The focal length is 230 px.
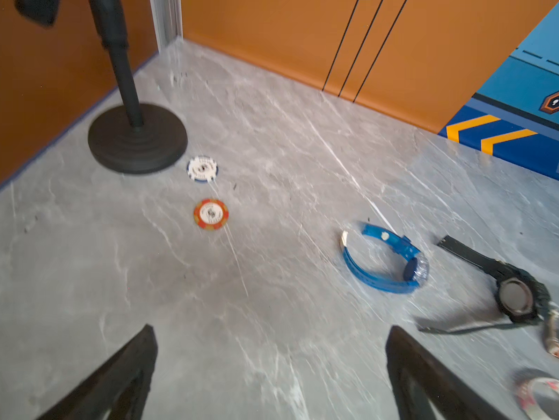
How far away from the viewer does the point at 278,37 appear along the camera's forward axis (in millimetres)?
461

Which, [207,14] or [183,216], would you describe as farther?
[207,14]

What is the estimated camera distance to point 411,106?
50.5cm

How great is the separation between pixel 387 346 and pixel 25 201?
0.34m

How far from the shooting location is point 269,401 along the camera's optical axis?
0.20 metres

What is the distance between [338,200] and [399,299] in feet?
0.45

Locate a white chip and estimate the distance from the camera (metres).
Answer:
(202, 168), 0.307 metres

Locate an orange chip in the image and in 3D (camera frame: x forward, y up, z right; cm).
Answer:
(211, 214), at (27.5, -0.5, -8.1)

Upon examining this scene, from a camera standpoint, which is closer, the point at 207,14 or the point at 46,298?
the point at 46,298

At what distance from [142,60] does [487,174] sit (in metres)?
0.68

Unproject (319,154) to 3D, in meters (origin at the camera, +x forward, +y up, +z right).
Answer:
(0.378, 0.083, 0.063)

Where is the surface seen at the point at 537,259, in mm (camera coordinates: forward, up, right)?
(369, -71, 393)

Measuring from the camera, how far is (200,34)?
1.594 ft

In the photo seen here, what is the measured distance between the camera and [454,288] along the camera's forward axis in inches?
11.97

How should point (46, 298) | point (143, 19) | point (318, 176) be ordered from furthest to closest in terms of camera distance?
point (143, 19), point (318, 176), point (46, 298)

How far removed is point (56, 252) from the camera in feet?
0.72

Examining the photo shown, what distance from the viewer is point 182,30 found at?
1.580 ft

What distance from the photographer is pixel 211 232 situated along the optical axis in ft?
0.87

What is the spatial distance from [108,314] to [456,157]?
593 millimetres
